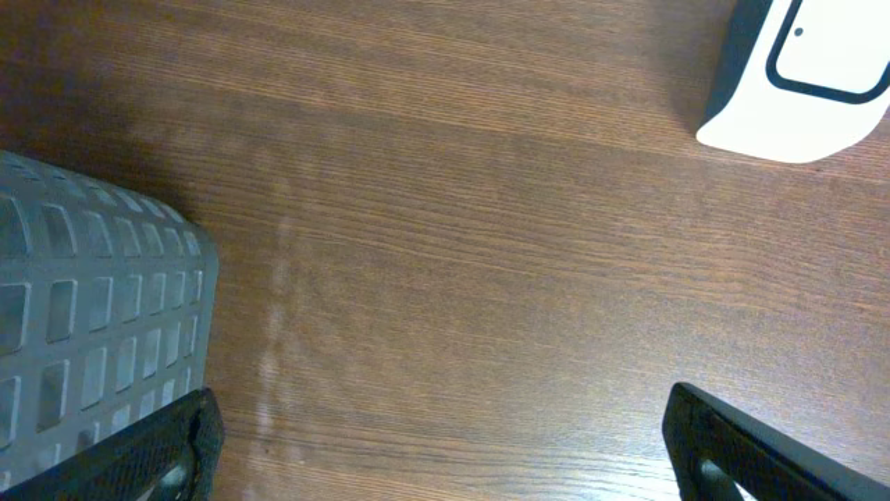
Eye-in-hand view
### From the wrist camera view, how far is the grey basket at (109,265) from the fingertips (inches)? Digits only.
7.7

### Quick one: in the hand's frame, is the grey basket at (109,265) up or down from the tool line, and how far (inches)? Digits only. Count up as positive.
-1.0

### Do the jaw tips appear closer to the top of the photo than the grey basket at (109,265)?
no

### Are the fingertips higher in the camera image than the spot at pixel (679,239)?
no

